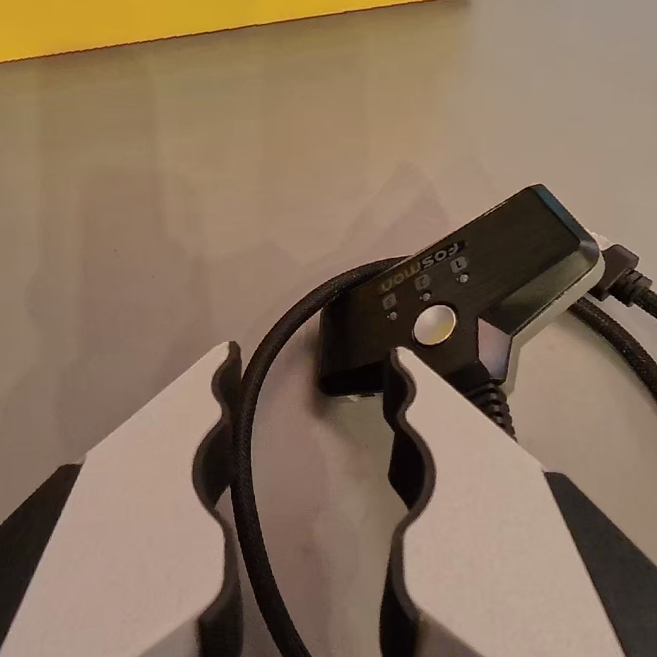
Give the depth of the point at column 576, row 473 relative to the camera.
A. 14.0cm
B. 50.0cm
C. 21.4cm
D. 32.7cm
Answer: C. 21.4cm
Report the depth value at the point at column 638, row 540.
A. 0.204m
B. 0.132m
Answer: A. 0.204m
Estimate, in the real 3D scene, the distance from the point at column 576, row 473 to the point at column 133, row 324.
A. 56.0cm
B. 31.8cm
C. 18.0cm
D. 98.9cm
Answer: C. 18.0cm
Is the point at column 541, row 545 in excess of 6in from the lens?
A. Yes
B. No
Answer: B. No
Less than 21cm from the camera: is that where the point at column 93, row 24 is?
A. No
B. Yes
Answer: A. No
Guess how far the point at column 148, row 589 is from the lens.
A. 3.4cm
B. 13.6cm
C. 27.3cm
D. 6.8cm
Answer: D. 6.8cm
